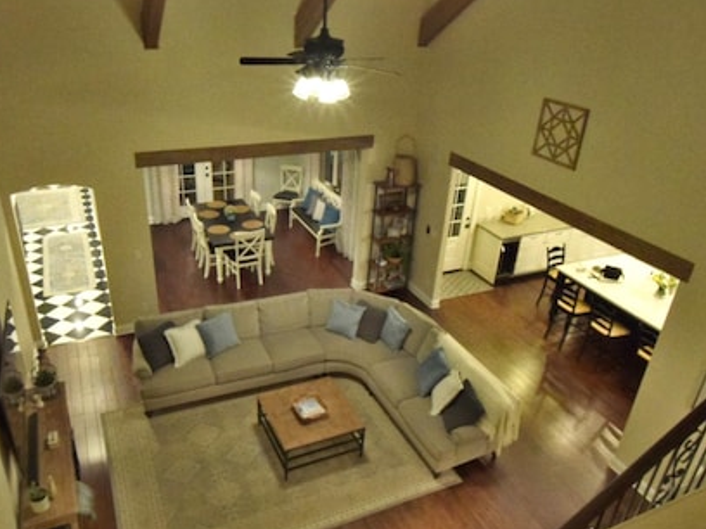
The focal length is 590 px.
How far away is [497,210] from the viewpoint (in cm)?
938

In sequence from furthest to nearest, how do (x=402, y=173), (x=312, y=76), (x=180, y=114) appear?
(x=402, y=173)
(x=180, y=114)
(x=312, y=76)

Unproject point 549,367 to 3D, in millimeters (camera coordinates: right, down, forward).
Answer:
(2398, 1270, 7341)

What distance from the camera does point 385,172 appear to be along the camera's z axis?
8.30m

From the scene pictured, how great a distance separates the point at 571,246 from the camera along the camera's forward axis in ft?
31.4

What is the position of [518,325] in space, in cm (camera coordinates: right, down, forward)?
(226, 85, 821)

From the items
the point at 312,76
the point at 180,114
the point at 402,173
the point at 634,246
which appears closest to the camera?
the point at 312,76

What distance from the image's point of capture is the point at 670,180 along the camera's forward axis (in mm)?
5039

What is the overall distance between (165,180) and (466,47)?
5962 millimetres

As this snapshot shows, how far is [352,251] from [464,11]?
12.8 ft

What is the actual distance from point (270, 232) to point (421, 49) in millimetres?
3687

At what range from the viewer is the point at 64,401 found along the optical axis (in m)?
4.97

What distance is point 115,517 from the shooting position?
495cm

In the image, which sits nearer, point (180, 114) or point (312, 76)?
point (312, 76)

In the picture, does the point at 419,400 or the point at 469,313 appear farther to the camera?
the point at 469,313

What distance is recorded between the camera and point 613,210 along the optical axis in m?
5.60

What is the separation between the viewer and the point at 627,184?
5436mm

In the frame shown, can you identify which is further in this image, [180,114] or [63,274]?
[63,274]

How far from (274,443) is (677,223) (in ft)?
13.4

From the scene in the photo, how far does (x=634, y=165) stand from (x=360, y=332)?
3320mm

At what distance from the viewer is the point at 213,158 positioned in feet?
23.3

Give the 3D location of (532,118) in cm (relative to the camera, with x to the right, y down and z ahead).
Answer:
(188, -154, 634)

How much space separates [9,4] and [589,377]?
745 cm
